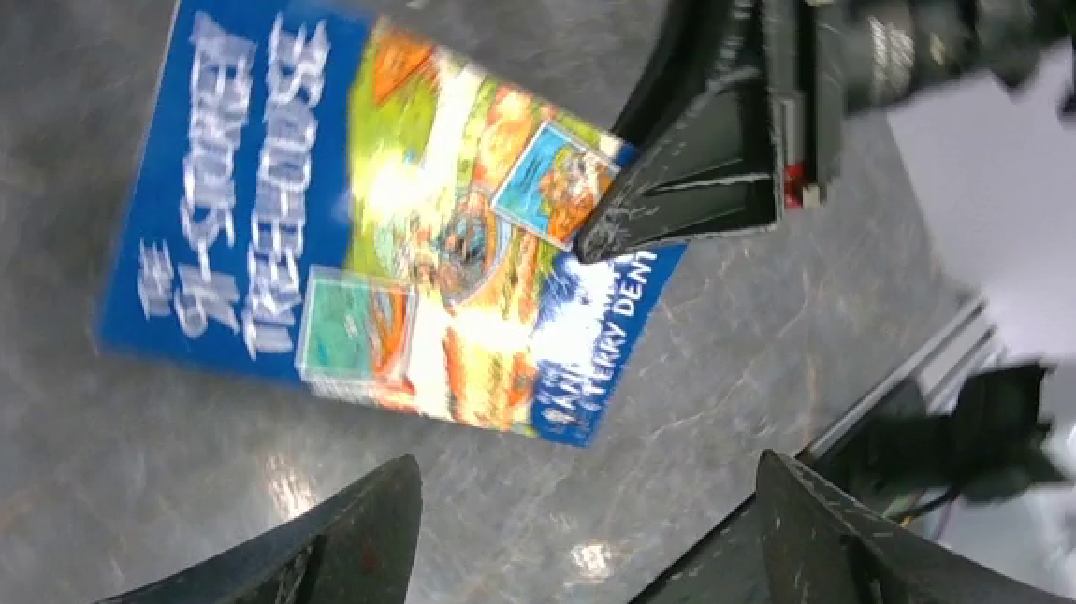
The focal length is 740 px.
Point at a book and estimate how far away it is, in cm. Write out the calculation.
Position in the image: (358, 206)
Endpoints: (147, 141), (670, 271)
Apparent size = √((670 - 147)² + (271 - 141)²) = 539 px
True size ≈ 19.2 cm
Depth = focal length × true size / apparent size = 740 × 19.2 / 539 = 26.4 cm
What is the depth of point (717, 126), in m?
0.266
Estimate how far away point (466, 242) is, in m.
0.276
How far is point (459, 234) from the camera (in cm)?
27.3
